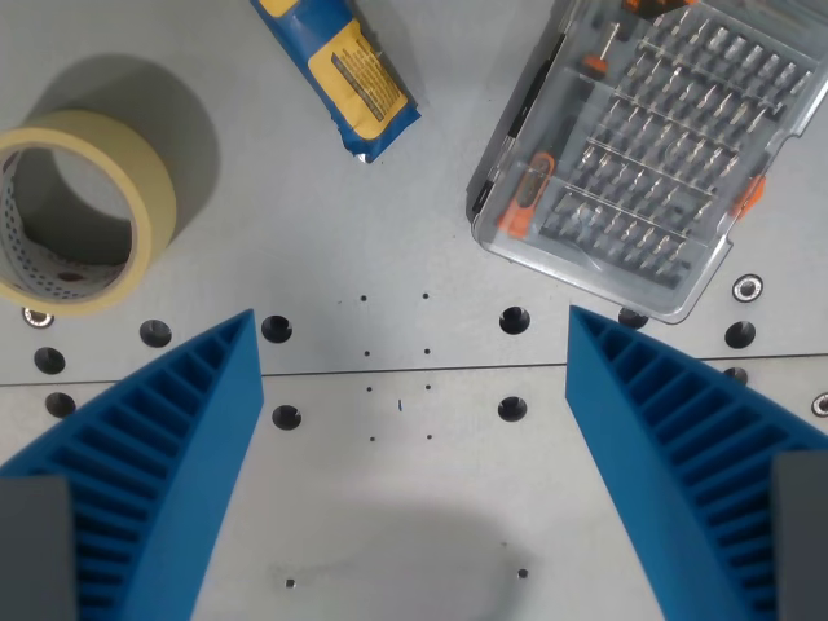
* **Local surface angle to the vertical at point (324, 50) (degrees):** 88
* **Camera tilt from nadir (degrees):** 23
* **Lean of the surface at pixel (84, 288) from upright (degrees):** 1
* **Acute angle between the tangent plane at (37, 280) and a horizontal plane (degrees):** 87
